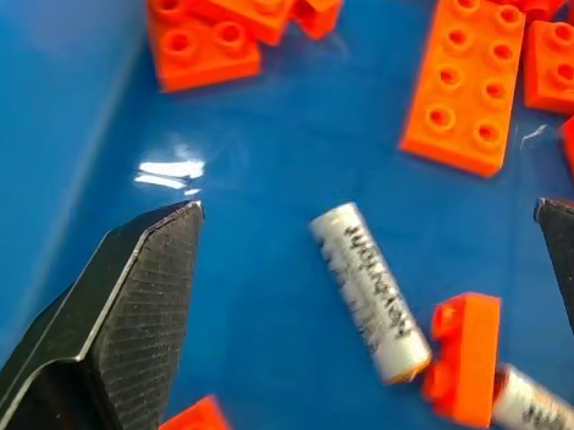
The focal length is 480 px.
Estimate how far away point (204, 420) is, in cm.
11.1
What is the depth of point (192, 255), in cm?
9.3
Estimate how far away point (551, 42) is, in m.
0.161
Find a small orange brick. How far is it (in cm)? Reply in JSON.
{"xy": [463, 356], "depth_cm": 11.9}
